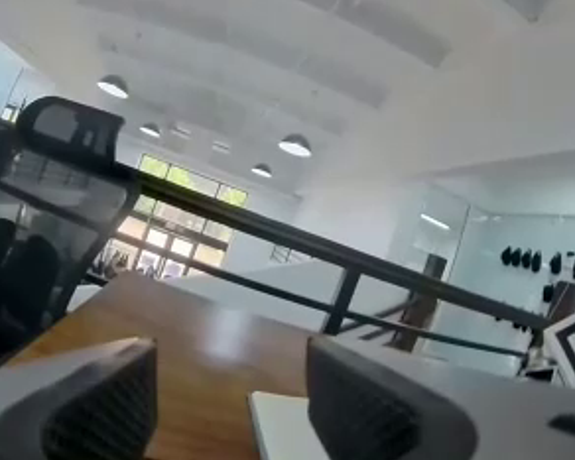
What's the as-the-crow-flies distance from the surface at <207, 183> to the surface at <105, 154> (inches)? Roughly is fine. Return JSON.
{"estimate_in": 217}

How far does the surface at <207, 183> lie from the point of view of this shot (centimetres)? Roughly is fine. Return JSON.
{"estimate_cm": 601}

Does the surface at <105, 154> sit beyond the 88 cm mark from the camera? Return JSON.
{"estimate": false}

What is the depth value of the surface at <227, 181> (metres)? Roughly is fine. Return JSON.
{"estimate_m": 6.04}

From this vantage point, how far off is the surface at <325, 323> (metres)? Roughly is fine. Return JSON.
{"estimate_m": 1.11}

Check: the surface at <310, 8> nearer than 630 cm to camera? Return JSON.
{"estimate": true}

